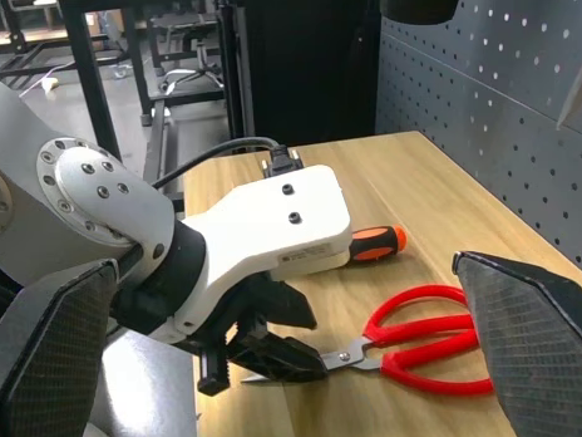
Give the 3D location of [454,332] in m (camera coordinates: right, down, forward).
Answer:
(0.107, 0.075, 0.335)

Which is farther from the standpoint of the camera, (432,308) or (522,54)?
(522,54)

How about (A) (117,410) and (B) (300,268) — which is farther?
(A) (117,410)

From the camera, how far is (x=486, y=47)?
46.9 centimetres

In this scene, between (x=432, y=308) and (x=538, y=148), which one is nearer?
(x=432, y=308)

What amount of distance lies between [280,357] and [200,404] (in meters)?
0.066

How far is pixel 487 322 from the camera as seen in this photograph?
0.317 ft

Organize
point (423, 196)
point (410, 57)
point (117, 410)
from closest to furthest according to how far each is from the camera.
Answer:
1. point (423, 196)
2. point (410, 57)
3. point (117, 410)

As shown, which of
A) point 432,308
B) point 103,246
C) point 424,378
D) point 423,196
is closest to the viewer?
point 103,246

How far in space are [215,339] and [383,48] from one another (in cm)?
58.1

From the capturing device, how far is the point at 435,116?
588 millimetres

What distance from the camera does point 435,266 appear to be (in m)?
0.397

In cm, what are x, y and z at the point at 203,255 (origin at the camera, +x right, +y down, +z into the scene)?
(-4.1, 1.7, 22.9)

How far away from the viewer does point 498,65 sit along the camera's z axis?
1.487 ft

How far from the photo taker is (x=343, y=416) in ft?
0.922

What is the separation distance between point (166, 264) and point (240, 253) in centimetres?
3.4

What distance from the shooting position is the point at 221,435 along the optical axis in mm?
272

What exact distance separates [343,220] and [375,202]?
275 mm

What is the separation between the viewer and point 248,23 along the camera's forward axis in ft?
2.567

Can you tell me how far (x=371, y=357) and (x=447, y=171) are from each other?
0.281 m

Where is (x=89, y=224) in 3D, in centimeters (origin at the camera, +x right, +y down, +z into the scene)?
(-8.0, 0.2, 18.9)

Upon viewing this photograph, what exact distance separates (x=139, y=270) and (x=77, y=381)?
134 mm

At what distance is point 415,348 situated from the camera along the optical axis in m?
0.316
